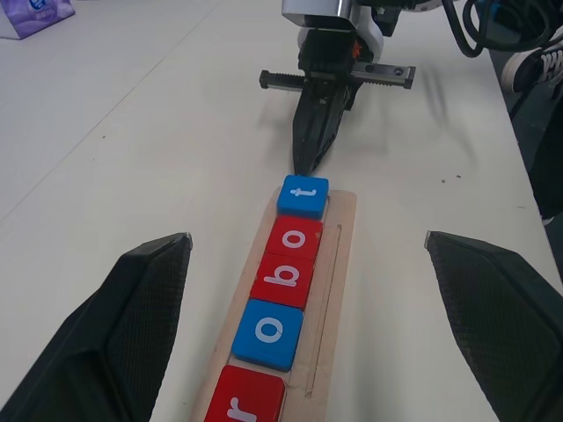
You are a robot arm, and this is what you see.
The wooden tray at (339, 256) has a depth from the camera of 210 millimetres.
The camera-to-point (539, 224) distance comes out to 217 millimetres.
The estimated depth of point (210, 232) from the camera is 238 millimetres.
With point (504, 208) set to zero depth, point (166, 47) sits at 243 millimetres.
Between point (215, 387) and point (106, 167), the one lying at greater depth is point (106, 167).
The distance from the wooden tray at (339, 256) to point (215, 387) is 99 millimetres.
